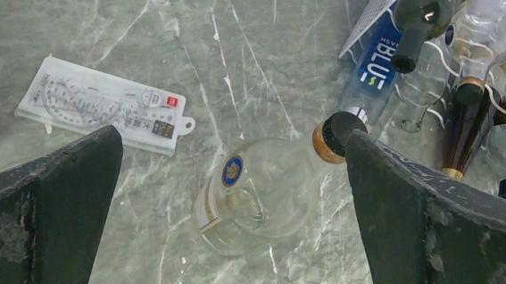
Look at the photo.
(1) Suppose the picture is shown in a mirror. Does the blue-labelled bottle at pixel (368, 88) then appear on the right?
Solution: No.
(2) Going from the bottom of the image toward the top, which do you get to later: the blue-labelled bottle at pixel (368, 88) or the wine bottle at pixel (423, 12)?
Solution: The wine bottle.
(3) If the wine bottle at pixel (423, 12) is the target, is a rightward correction in the camera view the wrong move?
Solution: No.
